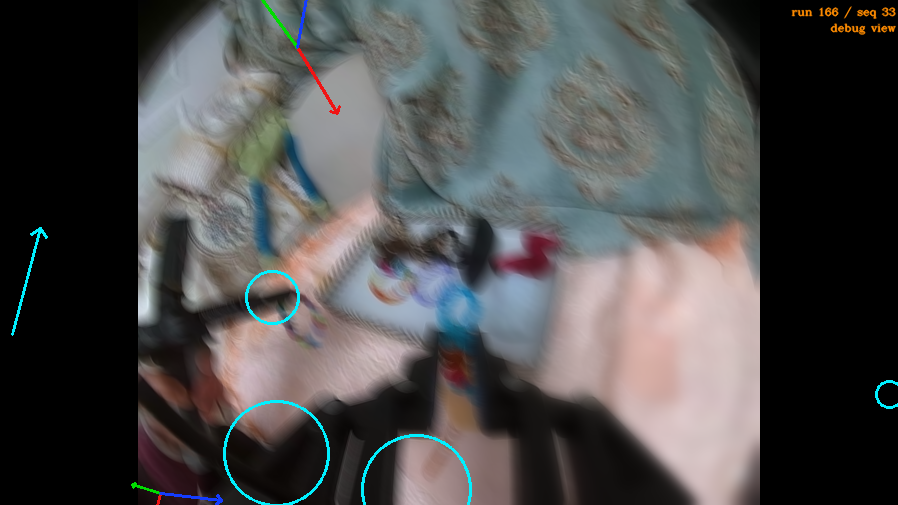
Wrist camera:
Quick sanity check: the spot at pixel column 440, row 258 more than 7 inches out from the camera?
yes
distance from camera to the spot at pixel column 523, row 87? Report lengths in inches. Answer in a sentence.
The camera is 12.0 inches from the spot at pixel column 523, row 87.
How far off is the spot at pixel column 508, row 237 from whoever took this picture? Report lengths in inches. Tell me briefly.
14.8 inches from the camera.
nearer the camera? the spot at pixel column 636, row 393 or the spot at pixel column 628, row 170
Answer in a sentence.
The nearer one is the spot at pixel column 636, row 393.
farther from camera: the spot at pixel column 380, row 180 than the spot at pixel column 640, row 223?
yes
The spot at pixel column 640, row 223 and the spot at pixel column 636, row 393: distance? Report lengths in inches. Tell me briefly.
roughly 10.4 inches
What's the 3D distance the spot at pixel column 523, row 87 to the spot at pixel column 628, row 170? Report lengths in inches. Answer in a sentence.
That's roughly 8.9 inches.
